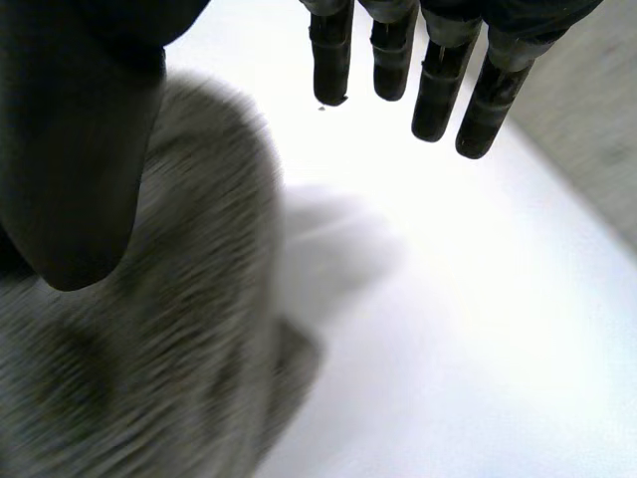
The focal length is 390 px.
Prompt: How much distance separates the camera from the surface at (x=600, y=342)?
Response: 0.435 m

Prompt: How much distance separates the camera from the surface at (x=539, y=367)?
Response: 0.387 m

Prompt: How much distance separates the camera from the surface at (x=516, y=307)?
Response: 0.418 m

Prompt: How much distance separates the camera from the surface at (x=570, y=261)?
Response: 0.493 m

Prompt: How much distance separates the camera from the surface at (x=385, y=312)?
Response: 0.359 m

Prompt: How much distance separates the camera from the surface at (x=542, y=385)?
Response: 0.378 m

